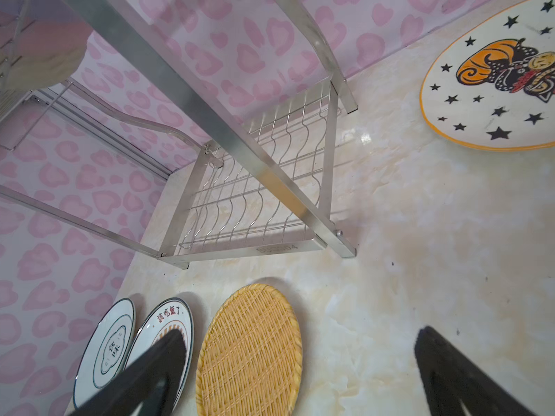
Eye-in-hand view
Identify whether the yellow woven plate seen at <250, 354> is left or right of the gripper in the image. Tell me briefly. -> Going by the photo, left.
Give me the side offset to the dish rack seen at <253, 207>, measured from the fingertips. Give it in inches. No need to be exact. Tell me briefly. -> 4in to the left, roughly.
What is the forward (approach-axis) distance from the jaw tips to the dish rack seen at <253, 207>? Give it in inches. No need to be exact. Tell me briefly. -> Approx. 14in.
Give the up/down error between the gripper's forward axis and the yellow woven plate, measured in the wrist camera view. Give it in inches. No need to be exact. Tell me briefly. -> Looks like 8in down.
